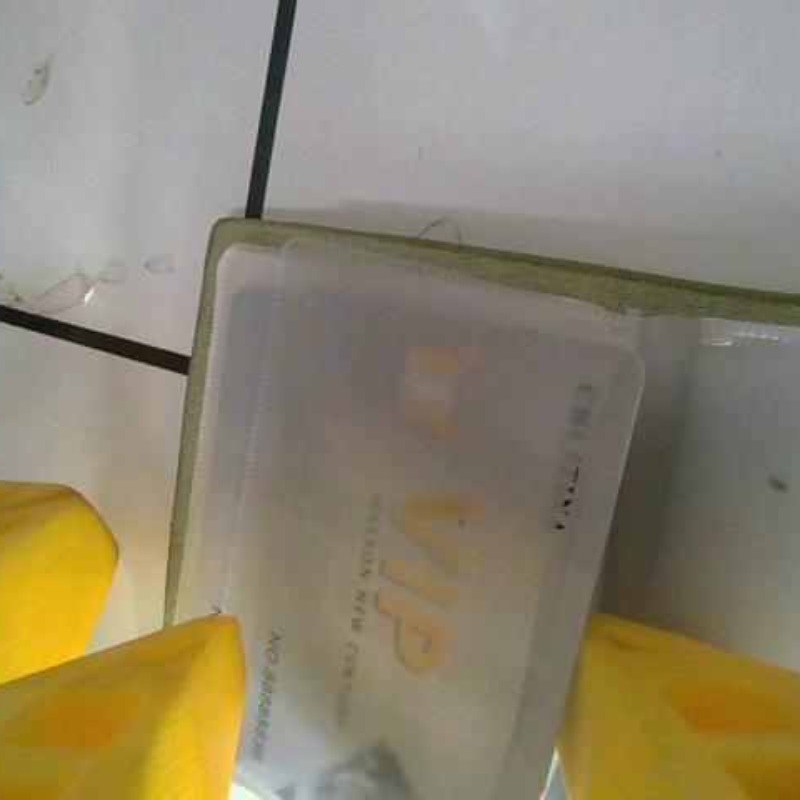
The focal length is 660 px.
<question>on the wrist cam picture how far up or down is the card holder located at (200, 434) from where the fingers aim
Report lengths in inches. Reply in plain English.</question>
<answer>I'd say 0.6 inches up.</answer>
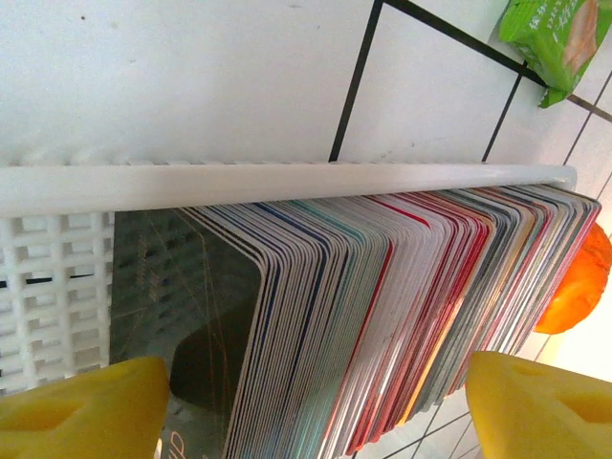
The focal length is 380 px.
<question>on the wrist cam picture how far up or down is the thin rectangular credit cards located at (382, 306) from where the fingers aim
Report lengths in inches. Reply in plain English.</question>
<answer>I'd say 0.6 inches up.</answer>
